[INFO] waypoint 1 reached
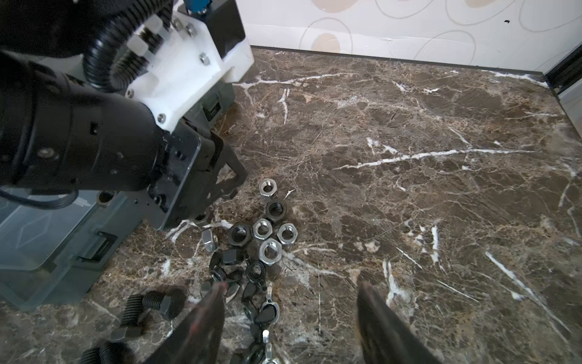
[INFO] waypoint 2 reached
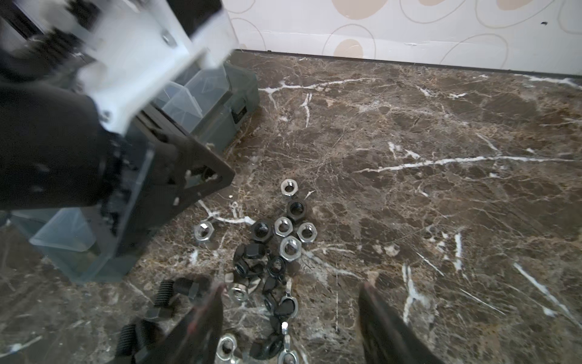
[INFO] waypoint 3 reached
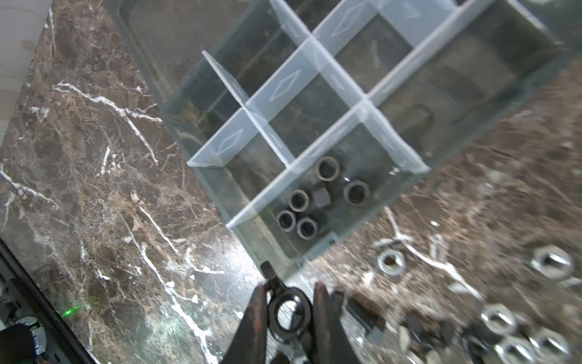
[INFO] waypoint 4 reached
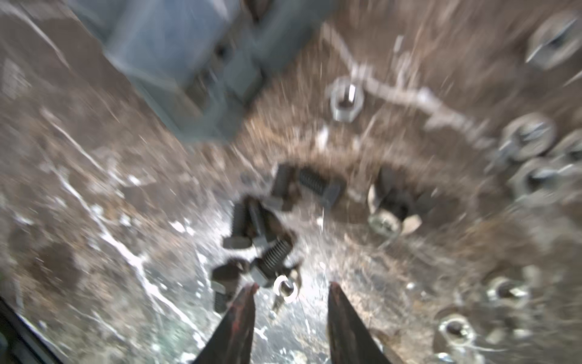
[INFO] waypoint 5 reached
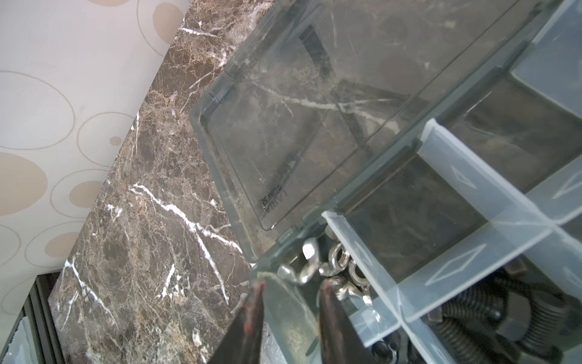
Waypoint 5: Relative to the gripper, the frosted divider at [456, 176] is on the right.
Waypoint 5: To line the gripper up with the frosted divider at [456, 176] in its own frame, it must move three centimetres up.
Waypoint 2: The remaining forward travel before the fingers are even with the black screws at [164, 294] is seven centimetres.
